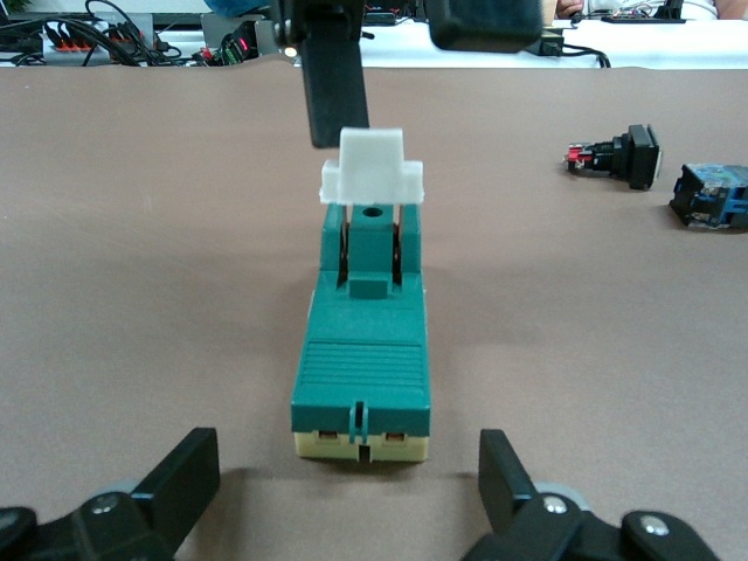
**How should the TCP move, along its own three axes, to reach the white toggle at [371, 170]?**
8 mm right, then 106 mm up, then 23 mm forward

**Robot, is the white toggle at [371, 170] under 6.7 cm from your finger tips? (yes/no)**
no

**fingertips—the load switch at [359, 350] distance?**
about 42 mm

